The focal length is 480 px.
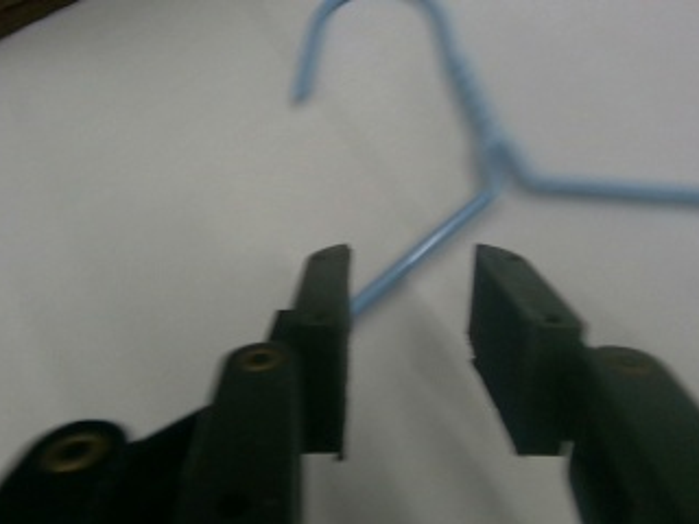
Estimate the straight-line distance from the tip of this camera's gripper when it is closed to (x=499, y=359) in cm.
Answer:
3.4

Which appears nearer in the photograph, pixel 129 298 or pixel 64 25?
pixel 129 298

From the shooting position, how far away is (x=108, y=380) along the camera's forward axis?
0.458 feet

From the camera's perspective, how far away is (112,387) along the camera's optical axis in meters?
0.139

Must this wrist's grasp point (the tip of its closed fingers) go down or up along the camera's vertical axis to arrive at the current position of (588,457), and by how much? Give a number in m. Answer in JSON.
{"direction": "down", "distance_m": 0.020}

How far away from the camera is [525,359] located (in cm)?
7.2

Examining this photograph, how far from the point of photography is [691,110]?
0.152m

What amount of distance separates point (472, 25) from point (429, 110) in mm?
40

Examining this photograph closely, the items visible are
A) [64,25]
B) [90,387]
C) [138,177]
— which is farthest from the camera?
[64,25]

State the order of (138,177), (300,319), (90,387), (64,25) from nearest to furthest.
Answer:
(300,319) → (90,387) → (138,177) → (64,25)

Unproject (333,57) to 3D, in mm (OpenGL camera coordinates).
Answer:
(-6, 73, -170)

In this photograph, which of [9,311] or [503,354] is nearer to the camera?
[503,354]

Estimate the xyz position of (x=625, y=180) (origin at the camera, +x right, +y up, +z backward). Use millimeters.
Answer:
(88, 26, -146)

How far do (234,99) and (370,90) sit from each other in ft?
0.156

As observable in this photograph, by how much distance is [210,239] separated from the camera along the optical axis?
0.151 m

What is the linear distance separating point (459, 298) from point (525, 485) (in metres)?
0.053

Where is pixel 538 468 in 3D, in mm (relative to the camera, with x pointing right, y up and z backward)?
(50, -54, -123)

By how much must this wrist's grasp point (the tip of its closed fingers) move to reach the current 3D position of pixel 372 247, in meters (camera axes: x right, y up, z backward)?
(-0.006, 0.011, -0.034)

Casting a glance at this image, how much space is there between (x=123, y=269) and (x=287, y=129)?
6.9 cm

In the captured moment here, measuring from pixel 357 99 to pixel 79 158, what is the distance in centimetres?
9.7

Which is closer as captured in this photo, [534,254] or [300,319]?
[300,319]

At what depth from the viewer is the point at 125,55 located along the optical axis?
0.580 feet

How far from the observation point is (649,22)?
164 mm

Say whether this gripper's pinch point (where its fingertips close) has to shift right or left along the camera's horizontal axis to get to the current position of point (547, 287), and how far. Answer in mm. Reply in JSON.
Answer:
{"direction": "right", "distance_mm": 21}

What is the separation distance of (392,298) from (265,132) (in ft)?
0.236

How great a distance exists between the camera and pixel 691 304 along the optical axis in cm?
13.3

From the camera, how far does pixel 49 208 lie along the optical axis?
159 mm
